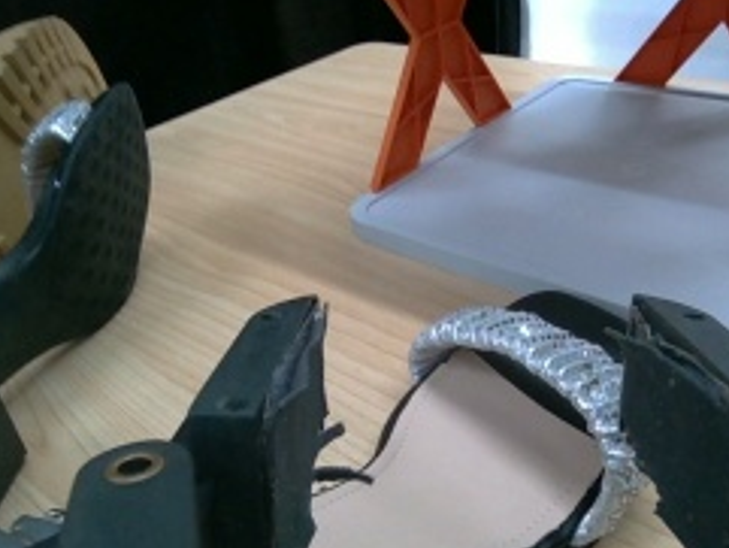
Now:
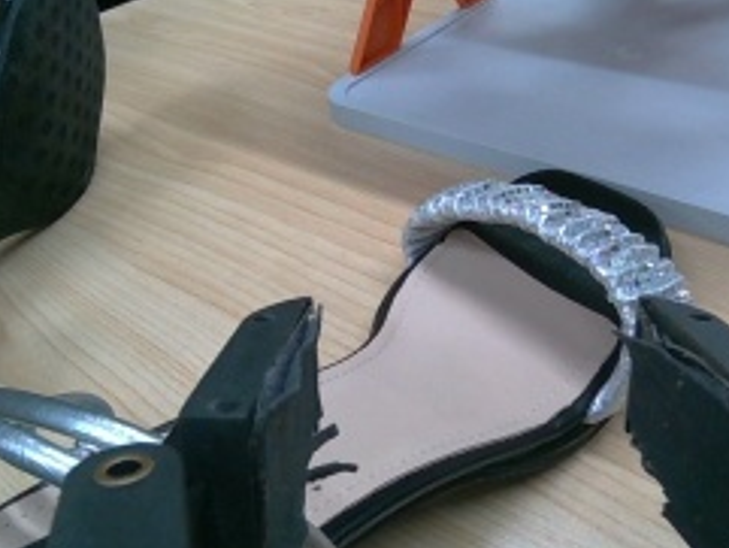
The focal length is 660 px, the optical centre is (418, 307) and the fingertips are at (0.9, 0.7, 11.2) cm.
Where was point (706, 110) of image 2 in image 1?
[703, 228]
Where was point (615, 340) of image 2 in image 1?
[600, 466]
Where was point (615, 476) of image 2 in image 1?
out of view
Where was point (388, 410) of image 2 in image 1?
[385, 532]
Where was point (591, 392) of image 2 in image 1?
[577, 515]
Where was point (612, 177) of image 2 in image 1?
[610, 294]
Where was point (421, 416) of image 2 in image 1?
[416, 538]
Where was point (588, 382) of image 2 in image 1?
[574, 506]
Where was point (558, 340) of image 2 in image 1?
[549, 462]
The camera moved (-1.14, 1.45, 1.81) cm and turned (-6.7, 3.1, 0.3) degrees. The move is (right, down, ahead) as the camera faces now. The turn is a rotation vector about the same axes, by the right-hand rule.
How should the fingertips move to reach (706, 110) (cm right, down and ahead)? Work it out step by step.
Same point in image 1: (703, 228)
Lens distortion: small
Corrected for the turn = (703, 228) rotated by (6.7, -3.1, -0.3) degrees = (666, 149)
Parallax in x = 666 - 706 = -40 px
Pixels from centre = 666 - 418 = 248 px
Depth = (focal length · move right - pixels from centre · move ahead) / parallax = (660 · (-1.14) - 248 · 1.81) / (-40) = (-752.4 - 448.88) / (-40) = -1201.28 / (-40) = 30.0 cm
Right of the camera = (x - centre x) · depth / focal length = (706 - 418) · 30.0 / 660 = 13.1 cm
Down from the camera = (y - centre y) · depth / focal length = (110 - 307) · 30.0 / 660 = -9.0 cm
Offset = (right, down, depth) - fingertips = (13.1, -9.0, 30.0) - (0.9, 0.7, 11.2) = (12.2, -9.7, 18.8) cm
Between the fingers? no
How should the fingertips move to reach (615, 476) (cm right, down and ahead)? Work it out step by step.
Same point in image 1: out of view, so can't triangulate
Depth ≈ 18.1 cm
Right of the camera = (x - centre x) · depth / focal length = (615 - 418) · 18.1 / 660 = 5.4 cm
Down from the camera = (y - centre y) · depth / focal length = (476 - 307) · 18.1 / 660 = 4.6 cm
Offset = (right, down, depth) - fingertips = (5.4, 4.6, 18.1) - (0.9, 0.7, 11.2) = (4.5, 3.9, 6.9) cm
Between the fingers? no
